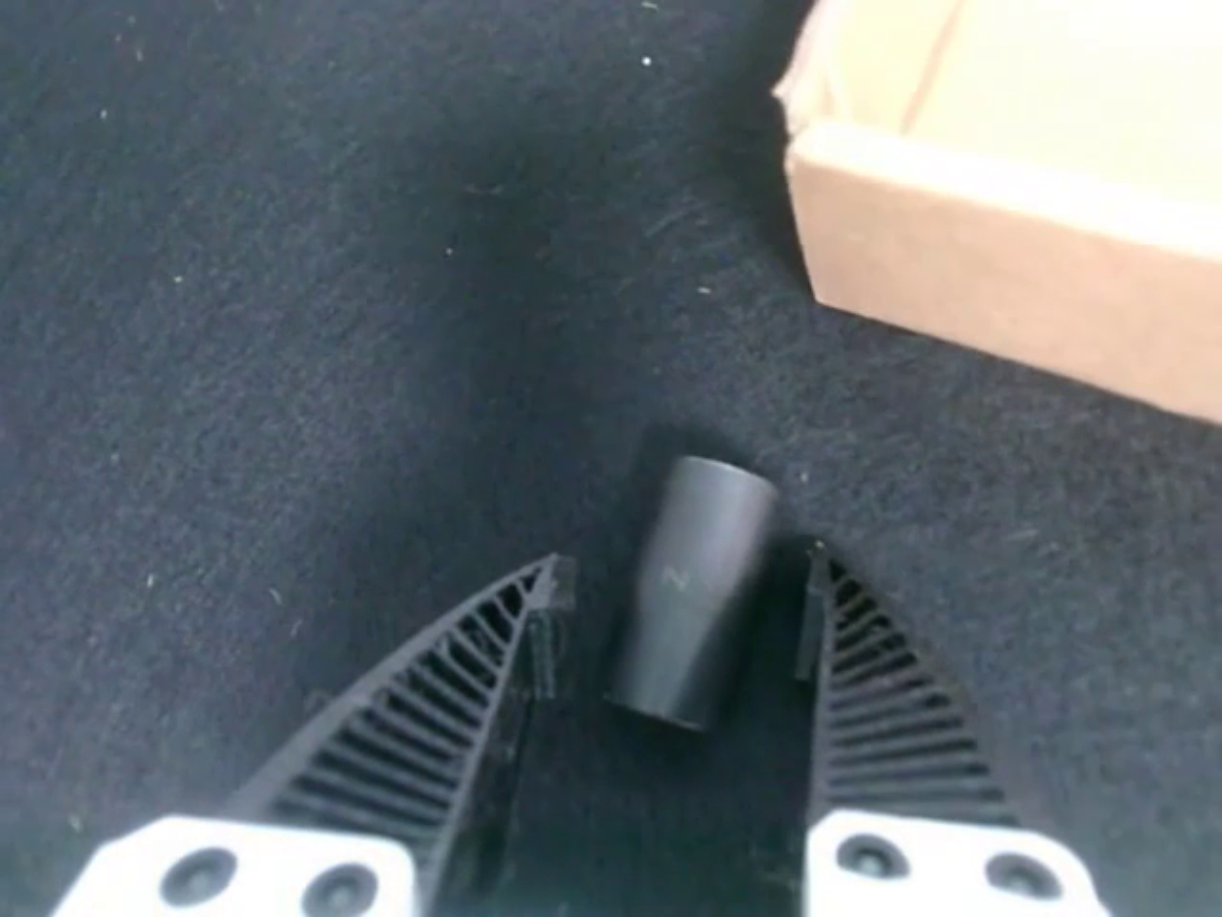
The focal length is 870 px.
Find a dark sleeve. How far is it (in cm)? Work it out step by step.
Pixel: (692, 591)
Edges: (655, 717), (731, 465)
Span in the image = sqrt((731 - 655)**2 + (717 - 465)**2) = 263 px
Physical span ~ 4.2 cm
Distance = focal length * physical span / span in the image = 870 * 4.2 / 263 = 13.9 cm
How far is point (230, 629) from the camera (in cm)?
17.6
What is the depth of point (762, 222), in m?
0.17
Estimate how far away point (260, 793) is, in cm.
8.3
